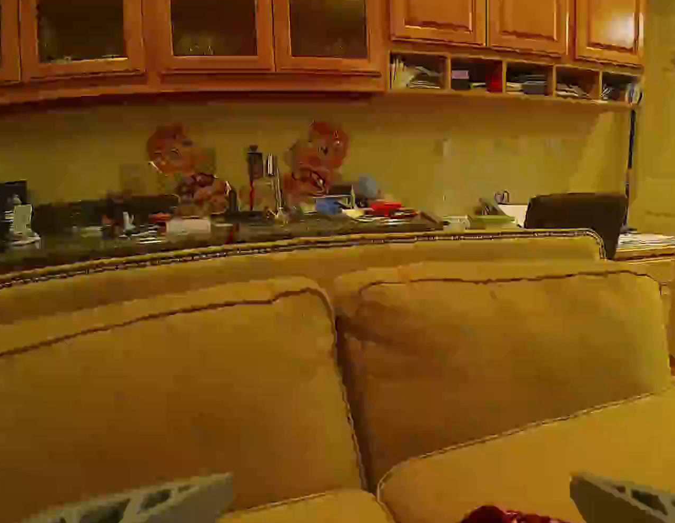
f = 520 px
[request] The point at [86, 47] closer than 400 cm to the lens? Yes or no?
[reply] yes
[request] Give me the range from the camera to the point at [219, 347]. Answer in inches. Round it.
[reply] 26 in
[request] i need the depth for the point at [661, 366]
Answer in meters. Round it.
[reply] 0.82 m
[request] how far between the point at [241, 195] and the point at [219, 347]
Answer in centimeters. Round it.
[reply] 164 cm
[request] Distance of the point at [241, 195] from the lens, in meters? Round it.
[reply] 2.24 m
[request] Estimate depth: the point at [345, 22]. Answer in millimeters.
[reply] 1995 mm
